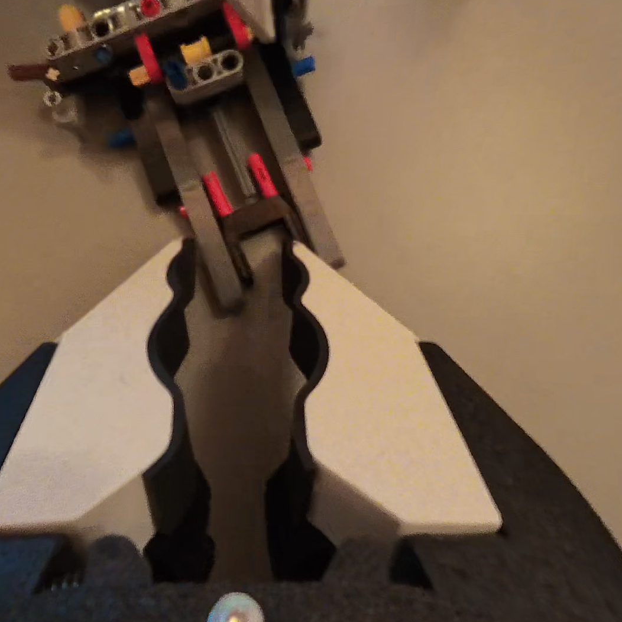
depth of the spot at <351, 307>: 106 millimeters
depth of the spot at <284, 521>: 148 millimeters
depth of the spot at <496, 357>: 163 millimeters
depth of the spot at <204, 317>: 153 millimeters
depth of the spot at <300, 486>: 75 millimeters
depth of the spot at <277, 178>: 159 millimeters
